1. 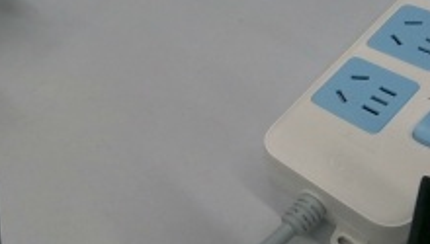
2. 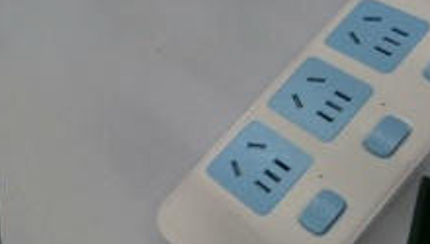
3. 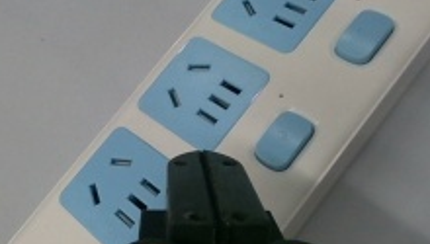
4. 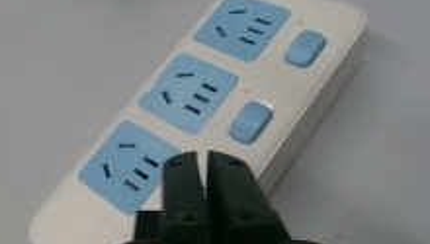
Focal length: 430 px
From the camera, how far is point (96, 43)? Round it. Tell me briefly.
The distance between the lens and point (96, 43) is 26 cm.
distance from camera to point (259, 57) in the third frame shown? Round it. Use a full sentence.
In camera coordinates, point (259, 57) in the third frame shown has a depth of 15 cm.
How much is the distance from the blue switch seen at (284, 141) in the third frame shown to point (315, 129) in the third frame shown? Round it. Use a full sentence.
Taking depth into account, the blue switch seen at (284, 141) in the third frame shown and point (315, 129) in the third frame shown are 1 cm apart.
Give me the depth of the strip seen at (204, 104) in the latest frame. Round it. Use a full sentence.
Along the camera's viewing axis, the strip seen at (204, 104) in the latest frame is 18 cm out.
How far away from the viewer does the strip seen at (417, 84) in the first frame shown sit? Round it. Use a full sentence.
The strip seen at (417, 84) in the first frame shown lies at roughly 20 cm from the camera.
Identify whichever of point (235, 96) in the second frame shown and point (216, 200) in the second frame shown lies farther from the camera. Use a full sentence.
Looking at point (235, 96) in the second frame shown and point (216, 200) in the second frame shown, the one further back is point (235, 96) in the second frame shown.
